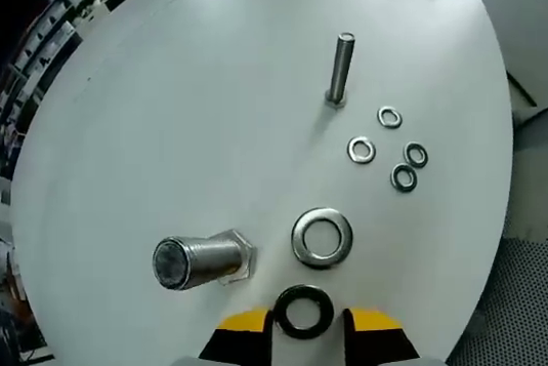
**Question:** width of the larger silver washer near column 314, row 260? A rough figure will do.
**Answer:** Approximately 37 mm.

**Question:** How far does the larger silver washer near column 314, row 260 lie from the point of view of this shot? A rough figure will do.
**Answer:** The larger silver washer near column 314, row 260 sits about 127 mm away.

